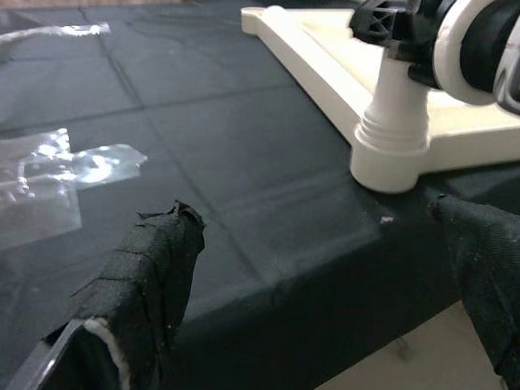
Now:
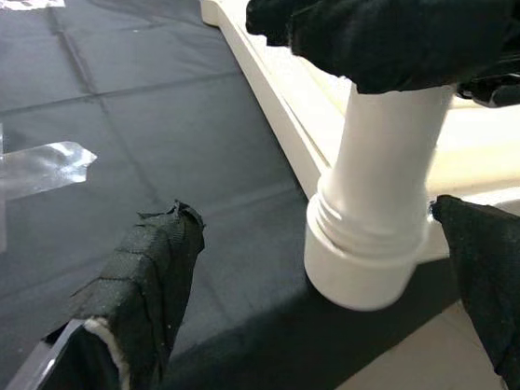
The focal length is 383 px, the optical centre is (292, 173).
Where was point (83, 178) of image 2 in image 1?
[137, 174]
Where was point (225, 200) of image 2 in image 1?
[257, 191]
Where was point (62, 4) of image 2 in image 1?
[108, 29]
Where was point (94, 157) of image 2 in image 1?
[145, 157]
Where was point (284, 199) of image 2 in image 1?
[307, 191]
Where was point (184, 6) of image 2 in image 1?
[213, 29]
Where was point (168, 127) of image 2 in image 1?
[205, 133]
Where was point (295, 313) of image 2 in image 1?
[317, 281]
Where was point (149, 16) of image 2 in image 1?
[183, 38]
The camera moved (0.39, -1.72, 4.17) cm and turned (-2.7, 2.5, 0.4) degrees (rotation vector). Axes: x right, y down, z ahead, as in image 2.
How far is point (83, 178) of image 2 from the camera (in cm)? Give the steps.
Same point in image 1: (137, 174)
Lens distortion: small
Corrected for the turn = (137, 174) rotated by (2.7, -2.5, -0.4) degrees = (117, 157)
Disparity in x = 117 - 83 = 34 px
Pixels from centre = 117 - 292 = -175 px
Depth = (focal length * move right - pixels from centre * move ahead) / disparity = (383 * 0.39 - (-175) * 4.17) / 34 = (149.37 - (-729.75)) / 34 = 879.12 / 34 = 25.9 cm
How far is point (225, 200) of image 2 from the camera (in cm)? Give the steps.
Same point in image 1: (257, 191)
Lens distortion: small
Corrected for the turn = (257, 191) rotated by (2.7, -2.5, -0.4) degrees = (240, 173)
Disparity in y = 173 - 200 = -27 px
Pixels from centre = 173 - 173 = 0 px
Depth = (focal length * move down - pixels from centre * move ahead) / disparity = (383 * (-1.72) - 0 * 4.17) / (-27) = (-658.76 - 0) / (-27) = -658.76 / (-27) = 24.4 cm
